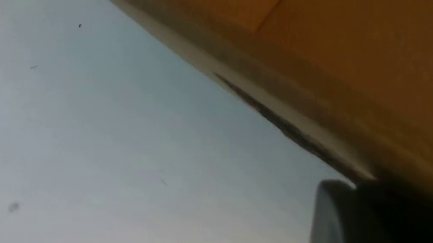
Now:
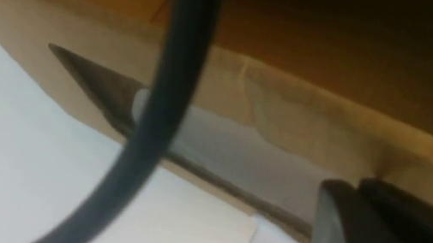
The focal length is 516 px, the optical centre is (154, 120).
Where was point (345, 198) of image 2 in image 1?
on the gripper
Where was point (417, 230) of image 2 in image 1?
on the gripper
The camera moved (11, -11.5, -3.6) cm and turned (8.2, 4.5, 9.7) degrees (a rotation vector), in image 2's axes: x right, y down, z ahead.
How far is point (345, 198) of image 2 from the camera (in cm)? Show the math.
In image 1: it moves with the camera, so can't triangulate
Depth ~ 10.3 cm
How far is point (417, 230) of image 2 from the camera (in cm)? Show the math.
In image 1: it moves with the camera, so can't triangulate
Depth ~ 9.0 cm
